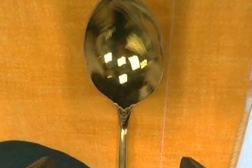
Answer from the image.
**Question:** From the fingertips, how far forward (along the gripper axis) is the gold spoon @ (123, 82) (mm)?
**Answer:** Along the tool axis, the gold spoon @ (123, 82) sits beyond the tool tip by 27mm.

